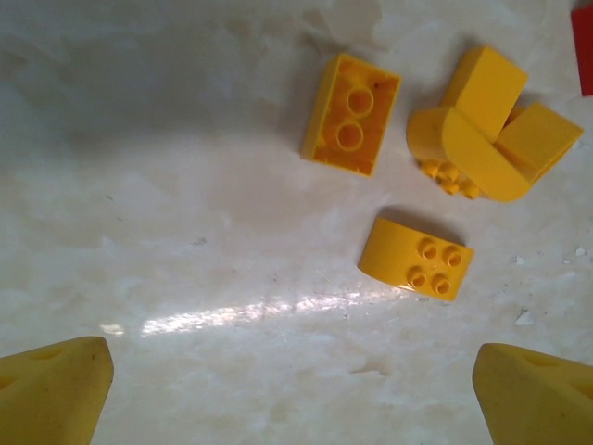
1. Can you tell me if one of the yellow bricks is too wide for a gripper that opens to 14 millimetres?
yes
2. which direction does the yellow bricks have to move sideways to be centered in the pic?
left
